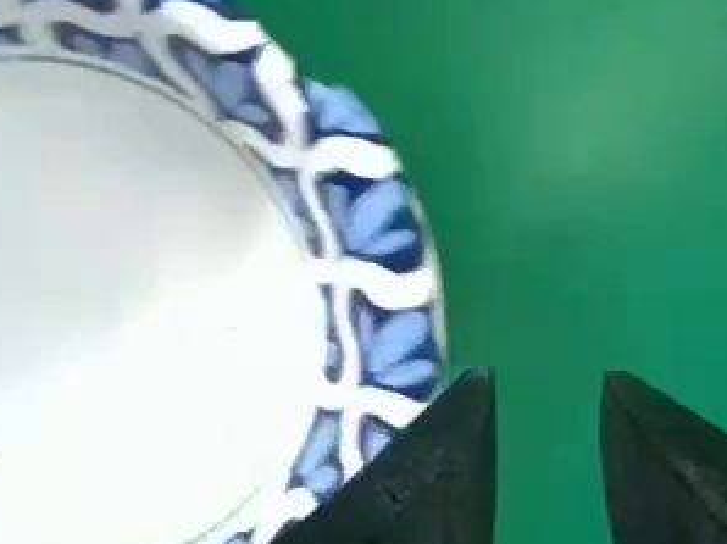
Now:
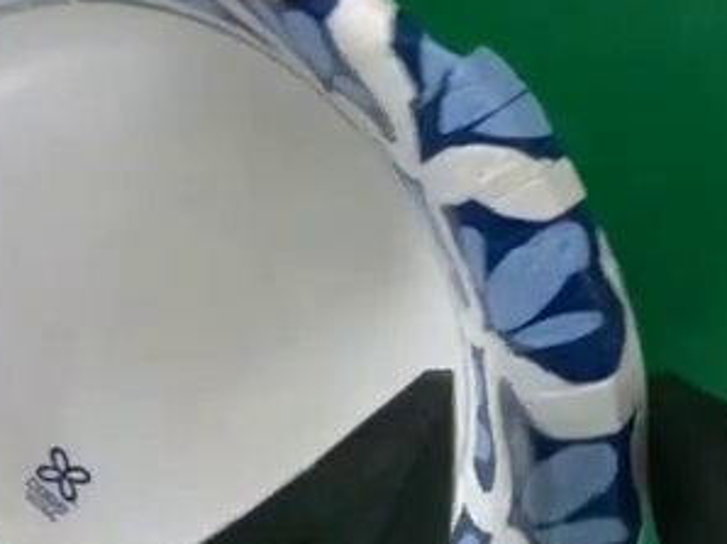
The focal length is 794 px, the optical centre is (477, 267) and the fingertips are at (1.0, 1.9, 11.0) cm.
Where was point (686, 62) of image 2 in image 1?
[434, 114]
